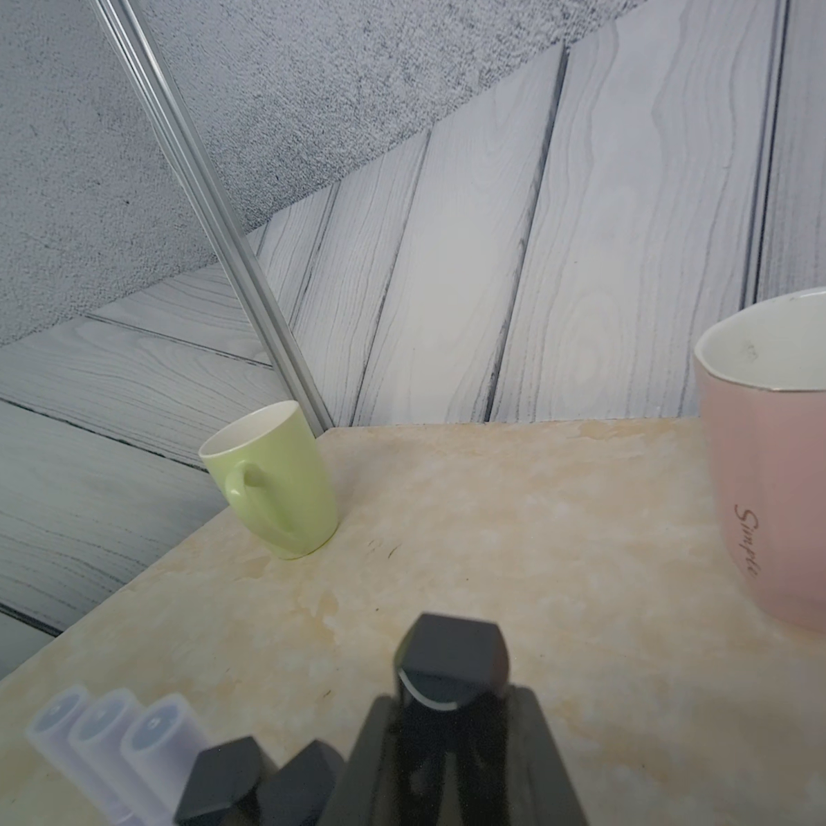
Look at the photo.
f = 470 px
How much distance separates the camera from the sixth lipstick at (451, 662)? Tell me briefly.
8 cm.
